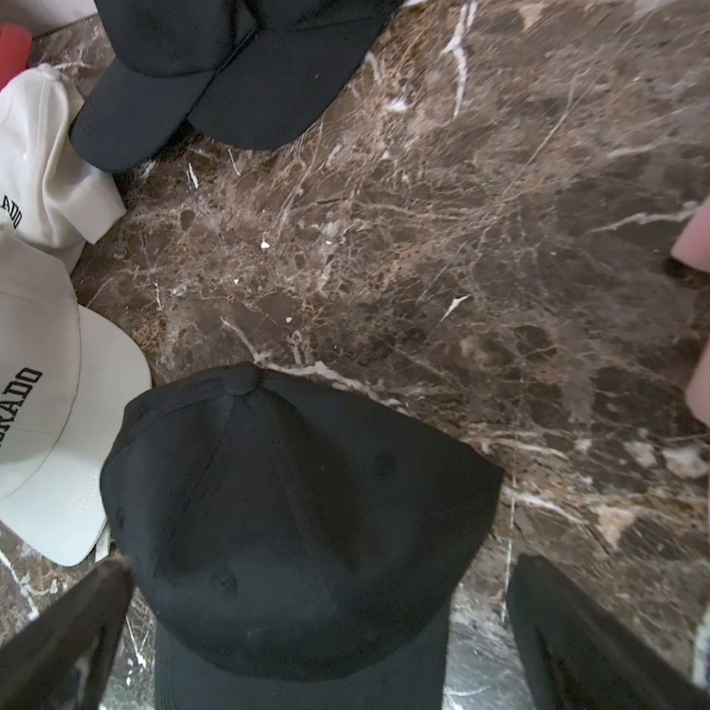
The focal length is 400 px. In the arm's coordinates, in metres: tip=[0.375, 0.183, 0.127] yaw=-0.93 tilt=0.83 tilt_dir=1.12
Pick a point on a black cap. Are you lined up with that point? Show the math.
Black cap: pixel (283, 585)
Going straight down, the gripper lands at: (430, 519)
Offset right in the image ≈ -0.028 m
Offset up in the image ≈ -0.011 m
Image right, in the arm's axes = (cos(yaw), sin(yaw)) = (cos(-0.93), sin(-0.93)) = (0.598, -0.802)
Image up, in the arm's axes = (-sin(yaw), cos(yaw)) = (0.802, 0.598)
Move = offset right × image right + offset up × image up = -0.028 × (0.598, -0.802) + (-0.011) × (0.802, 0.598) = (-0.026, 0.016) m
Target = tip + move = (0.375, 0.183) + (-0.026, 0.016) = (0.349, 0.199) m
Length of the move = √((-0.026)² + 0.016²) = 0.031 m
Lined up (within 0.02 m)? 0.031 ≥ 0.02, so no
